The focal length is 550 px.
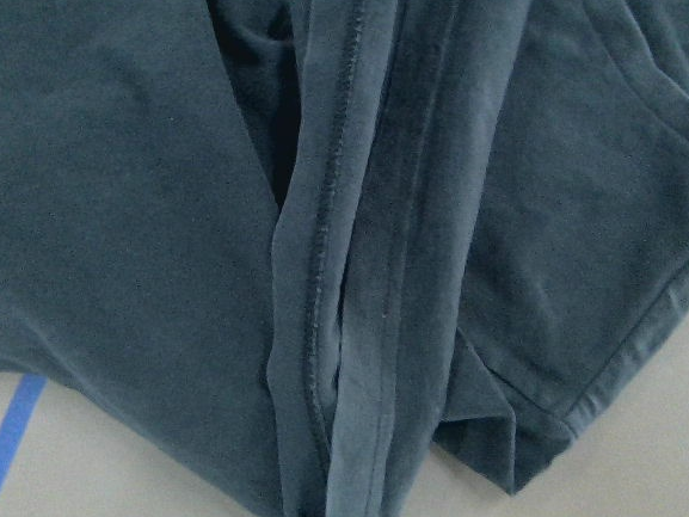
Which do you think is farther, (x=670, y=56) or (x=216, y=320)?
(x=670, y=56)

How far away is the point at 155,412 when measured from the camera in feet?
0.655

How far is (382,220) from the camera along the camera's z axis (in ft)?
0.703

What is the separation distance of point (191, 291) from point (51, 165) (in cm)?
7.3

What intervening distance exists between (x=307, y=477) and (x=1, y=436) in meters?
0.122

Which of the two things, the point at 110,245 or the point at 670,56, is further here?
the point at 670,56

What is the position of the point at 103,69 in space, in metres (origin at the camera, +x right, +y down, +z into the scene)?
(-0.099, -0.077, 0.223)

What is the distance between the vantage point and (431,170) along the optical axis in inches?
8.47

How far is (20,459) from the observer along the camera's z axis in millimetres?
214

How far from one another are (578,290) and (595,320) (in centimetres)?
1.4

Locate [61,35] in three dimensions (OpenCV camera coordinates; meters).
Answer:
(-0.116, -0.092, 0.223)

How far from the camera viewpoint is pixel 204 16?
0.226m

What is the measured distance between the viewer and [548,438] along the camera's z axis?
0.710ft

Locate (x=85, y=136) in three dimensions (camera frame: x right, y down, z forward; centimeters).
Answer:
(-10.2, -4.8, 21.5)

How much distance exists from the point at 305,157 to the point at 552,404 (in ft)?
0.446

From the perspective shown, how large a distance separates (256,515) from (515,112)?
0.628 ft

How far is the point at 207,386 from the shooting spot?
203mm

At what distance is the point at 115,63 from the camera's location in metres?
0.224

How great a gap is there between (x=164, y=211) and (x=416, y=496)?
148mm

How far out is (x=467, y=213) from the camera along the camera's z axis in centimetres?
21.2

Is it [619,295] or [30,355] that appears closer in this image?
[30,355]
